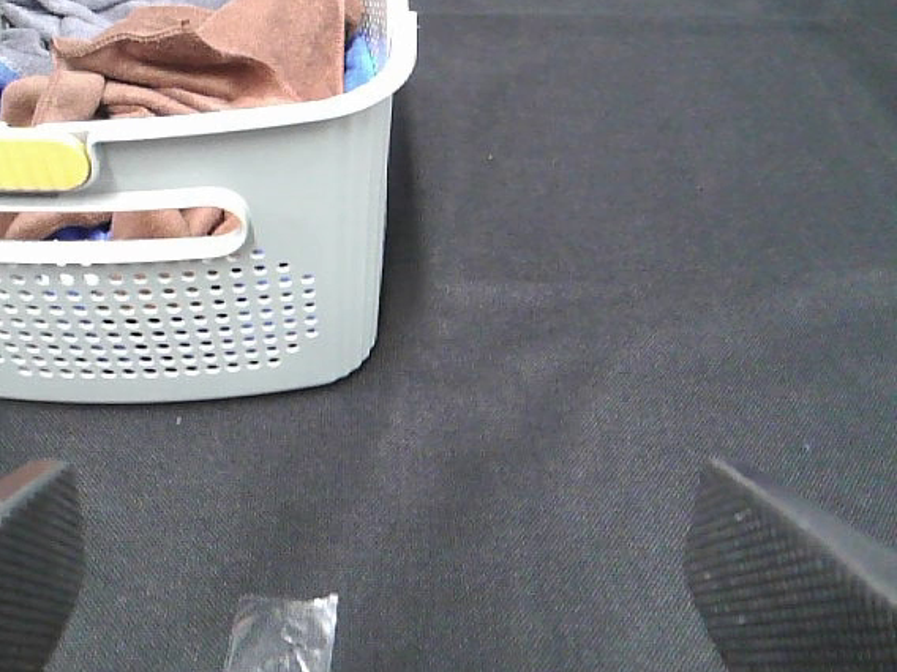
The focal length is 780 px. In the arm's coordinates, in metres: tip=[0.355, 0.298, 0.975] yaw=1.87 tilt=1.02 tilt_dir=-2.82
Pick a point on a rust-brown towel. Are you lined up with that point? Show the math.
Rust-brown towel: at (210, 51)
Spot straight below the gripper: below the picture
Error right in the picture ≈ -0.100 m
Error up in the picture ≈ 0.332 m
Picture right, in the arm's axes = (cos(yaw), sin(yaw)) = (cos(1.87), sin(1.87)) = (-0.295, 0.956)
Picture up, in the arm's axes = (-sin(yaw), cos(yaw)) = (-0.956, -0.295)
Move = error right × picture right + error up × picture up = -0.100 × (-0.295, 0.956) + 0.332 × (-0.956, -0.295) = (-0.288, -0.194) m
Target = tip + move = (0.355, 0.298) + (-0.288, -0.194) = (0.067, 0.104) m
Distance to move = √((-0.288)² + (-0.194)²) = 0.347 m
Lined up (within 0.02 m)? 0.347 ≥ 0.02, so no
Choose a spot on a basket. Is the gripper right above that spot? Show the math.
Basket: at (337, 205)
Spot straight below the gripper: below the picture
Error right in the picture ≈ -0.022 m
Error up in the picture ≈ 0.184 m
Picture right, in the arm's axes = (cos(yaw), sin(yaw)) = (cos(1.87), sin(1.87)) = (-0.295, 0.956)
Picture up, in the arm's axes = (-sin(yaw), cos(yaw)) = (-0.956, -0.295)
Move = error right × picture right + error up × picture up = -0.022 × (-0.295, 0.956) + 0.184 × (-0.956, -0.295) = (-0.169, -0.075) m
Target = tip + move = (0.355, 0.298) + (-0.169, -0.075) = (0.186, 0.223) m
Distance to move = √((-0.169)² + (-0.075)²) = 0.185 m
Lined up (within 0.02 m)? 0.185 ≥ 0.02, so no
